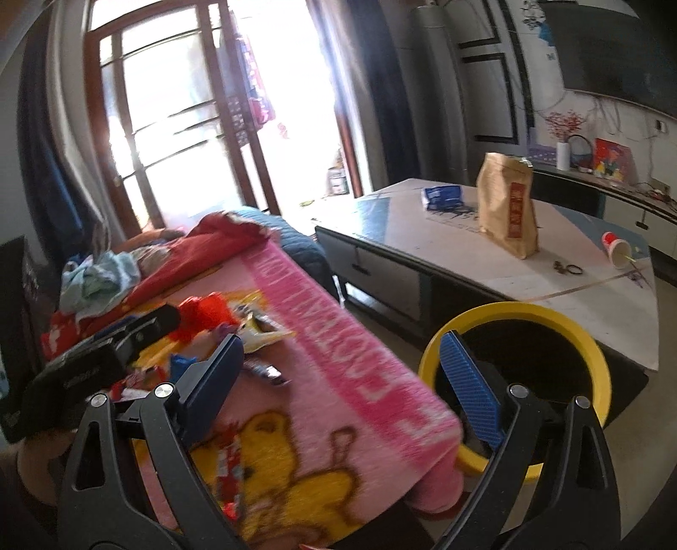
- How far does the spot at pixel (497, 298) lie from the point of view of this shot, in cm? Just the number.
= 48.5
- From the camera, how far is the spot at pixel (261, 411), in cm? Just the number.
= 22.9
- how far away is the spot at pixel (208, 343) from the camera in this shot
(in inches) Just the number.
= 13.3
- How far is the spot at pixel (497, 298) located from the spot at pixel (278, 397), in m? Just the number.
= 0.478
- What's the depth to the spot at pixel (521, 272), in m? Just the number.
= 0.516
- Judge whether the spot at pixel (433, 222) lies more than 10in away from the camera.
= Yep
